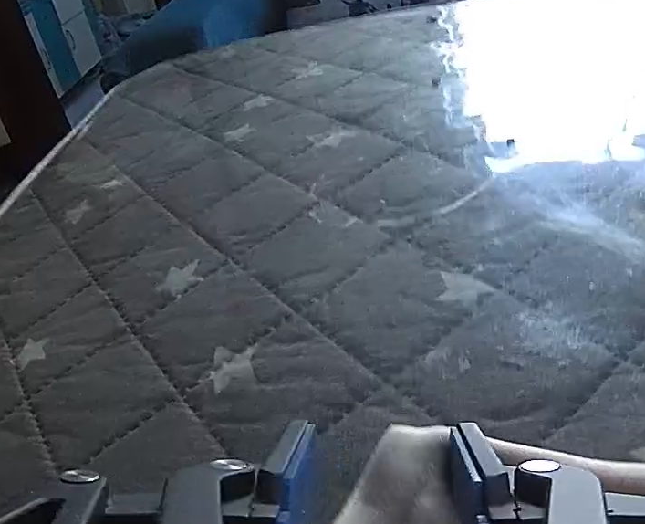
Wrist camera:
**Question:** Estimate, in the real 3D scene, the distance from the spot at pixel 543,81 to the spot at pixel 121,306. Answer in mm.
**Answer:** Around 262 mm.

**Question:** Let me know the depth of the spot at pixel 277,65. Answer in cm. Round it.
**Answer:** Roughly 52 cm.

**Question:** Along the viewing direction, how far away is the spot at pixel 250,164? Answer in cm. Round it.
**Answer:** Looks like 38 cm.

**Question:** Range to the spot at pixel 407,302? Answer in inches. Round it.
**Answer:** 10 in, roughly.

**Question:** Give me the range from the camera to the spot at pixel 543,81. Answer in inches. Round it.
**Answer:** About 15 in.

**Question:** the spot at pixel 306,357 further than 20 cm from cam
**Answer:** Yep

